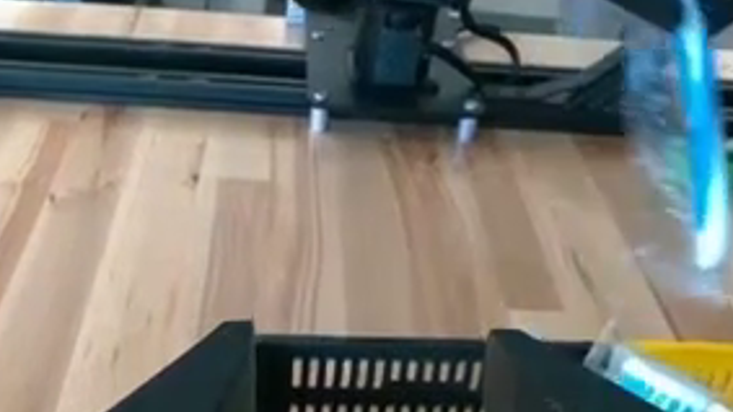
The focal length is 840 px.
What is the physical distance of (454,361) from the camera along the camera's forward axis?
357 mm

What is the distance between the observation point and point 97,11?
2.405ft

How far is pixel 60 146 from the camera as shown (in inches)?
21.57

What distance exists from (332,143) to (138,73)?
0.154 m

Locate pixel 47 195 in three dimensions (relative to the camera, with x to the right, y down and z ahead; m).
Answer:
(-0.196, -0.006, 0.501)

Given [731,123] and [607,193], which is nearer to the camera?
[607,193]

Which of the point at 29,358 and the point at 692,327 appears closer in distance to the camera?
the point at 29,358

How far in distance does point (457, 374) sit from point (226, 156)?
0.862 feet

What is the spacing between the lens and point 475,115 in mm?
617

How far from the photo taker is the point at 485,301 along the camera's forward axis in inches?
18.43

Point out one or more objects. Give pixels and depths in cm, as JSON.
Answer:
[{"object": "wrapper", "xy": [682, 71], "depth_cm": 23.6}]

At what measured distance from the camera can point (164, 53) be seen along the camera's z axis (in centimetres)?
64.4

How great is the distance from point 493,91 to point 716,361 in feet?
1.036

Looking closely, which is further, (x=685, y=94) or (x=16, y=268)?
(x=16, y=268)

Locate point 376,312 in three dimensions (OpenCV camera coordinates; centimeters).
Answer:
(0.5, 5.7, 45.0)

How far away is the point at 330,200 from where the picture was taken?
534 mm

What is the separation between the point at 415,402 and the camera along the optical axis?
1.186 ft

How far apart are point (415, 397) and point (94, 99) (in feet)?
1.192
